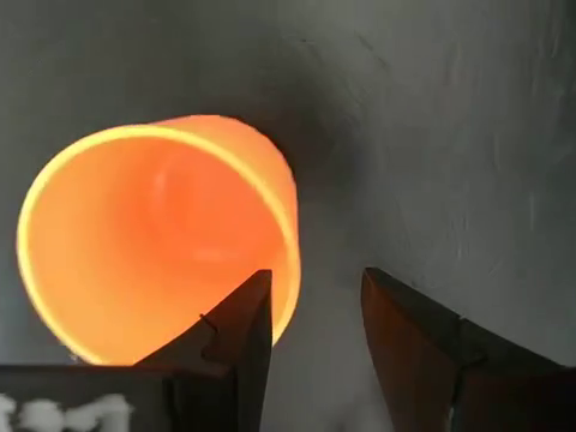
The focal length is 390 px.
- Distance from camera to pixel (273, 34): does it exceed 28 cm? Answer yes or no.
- no
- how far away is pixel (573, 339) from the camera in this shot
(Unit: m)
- Estimated at 0.213 m.
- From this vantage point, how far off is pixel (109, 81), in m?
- 0.183 m from the camera.
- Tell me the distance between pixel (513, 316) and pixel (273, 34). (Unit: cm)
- I'd say 19.0 cm.
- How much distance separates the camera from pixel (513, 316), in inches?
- About 8.3 in.
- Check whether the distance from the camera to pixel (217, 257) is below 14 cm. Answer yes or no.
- no
